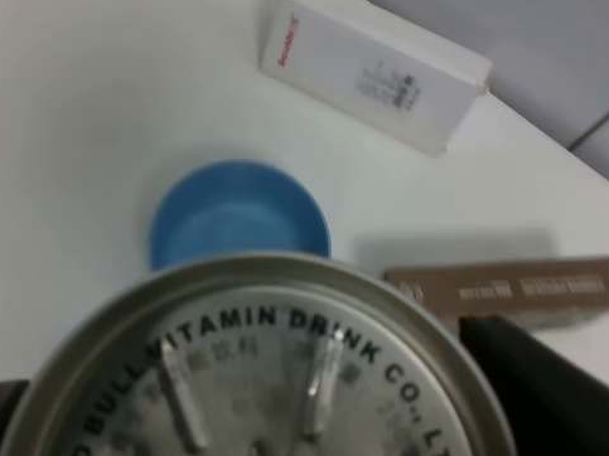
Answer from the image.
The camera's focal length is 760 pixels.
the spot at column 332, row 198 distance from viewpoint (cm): 56
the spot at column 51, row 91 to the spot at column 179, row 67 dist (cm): 10
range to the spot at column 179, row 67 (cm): 58
